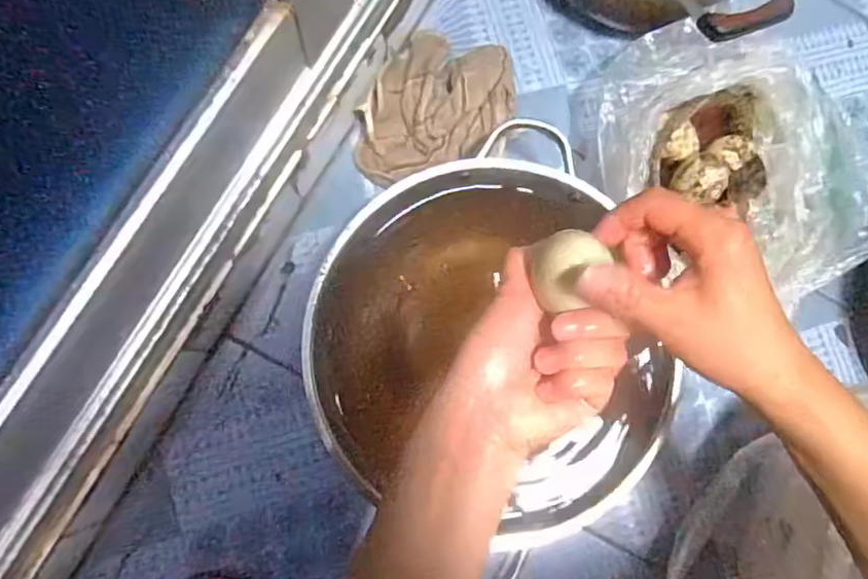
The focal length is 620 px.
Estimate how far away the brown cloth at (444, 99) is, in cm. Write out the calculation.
Edges: (356, 109), (516, 109)
Physical span ≈ 14.7 cm
Span in pixels = 516 - 356 = 160 px
Distance = focal length * physical span / span in pixels = 620 * 14.7 / 160 = 57.0 cm
